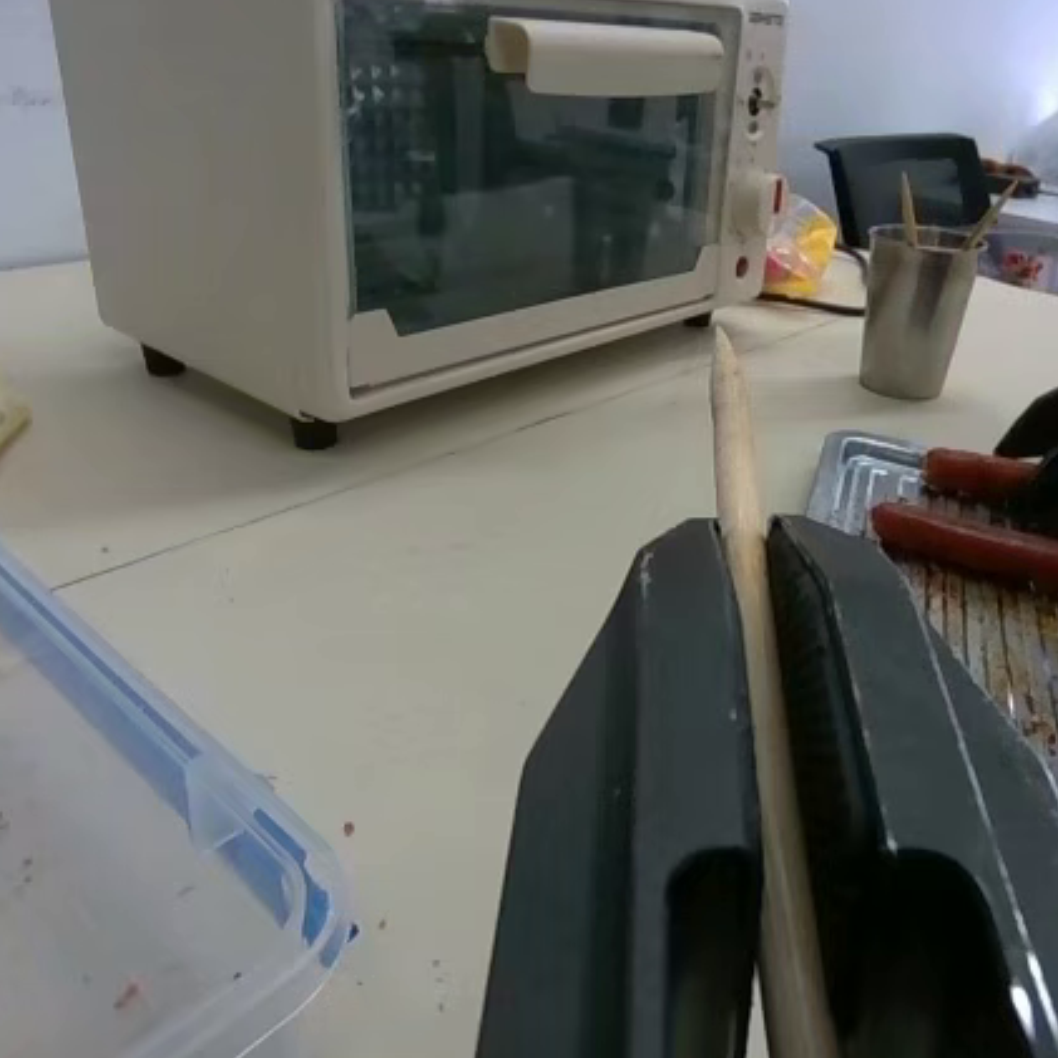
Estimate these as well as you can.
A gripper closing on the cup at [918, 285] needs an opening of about 0.052 metres.
